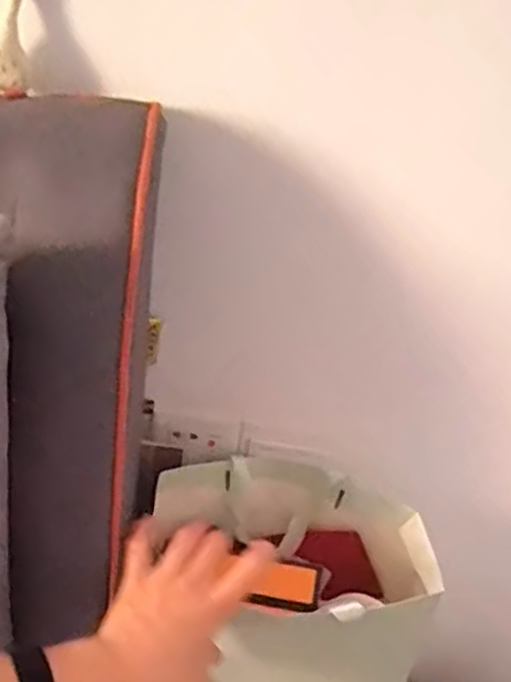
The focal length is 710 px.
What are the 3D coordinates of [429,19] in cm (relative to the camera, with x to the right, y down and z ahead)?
(12.9, -24.2, 63.1)

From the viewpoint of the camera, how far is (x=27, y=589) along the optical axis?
0.527m

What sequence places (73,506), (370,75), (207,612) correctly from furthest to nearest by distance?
1. (370,75)
2. (73,506)
3. (207,612)

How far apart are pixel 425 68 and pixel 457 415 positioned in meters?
0.302

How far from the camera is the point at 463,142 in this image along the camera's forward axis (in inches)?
26.25

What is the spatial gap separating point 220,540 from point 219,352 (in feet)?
0.652

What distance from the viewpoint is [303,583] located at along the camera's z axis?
63.6 cm

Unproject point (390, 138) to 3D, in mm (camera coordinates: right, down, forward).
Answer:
(108, -162, 658)

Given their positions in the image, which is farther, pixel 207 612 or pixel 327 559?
pixel 327 559

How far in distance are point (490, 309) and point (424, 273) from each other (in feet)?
0.228

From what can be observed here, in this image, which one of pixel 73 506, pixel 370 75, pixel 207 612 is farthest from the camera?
pixel 370 75

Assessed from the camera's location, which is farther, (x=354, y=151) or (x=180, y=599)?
(x=354, y=151)

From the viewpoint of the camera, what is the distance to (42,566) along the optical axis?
0.531 metres

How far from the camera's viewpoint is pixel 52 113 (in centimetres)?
54.8

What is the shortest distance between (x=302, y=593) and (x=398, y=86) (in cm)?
43.5

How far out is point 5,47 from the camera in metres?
0.524

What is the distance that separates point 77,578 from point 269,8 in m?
0.465

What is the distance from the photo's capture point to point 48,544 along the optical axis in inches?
20.99

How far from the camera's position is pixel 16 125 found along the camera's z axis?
0.538 meters

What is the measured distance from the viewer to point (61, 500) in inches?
21.10

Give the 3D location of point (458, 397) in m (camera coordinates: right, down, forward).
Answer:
(0.190, 0.060, 0.714)

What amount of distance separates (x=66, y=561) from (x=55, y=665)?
0.426ft
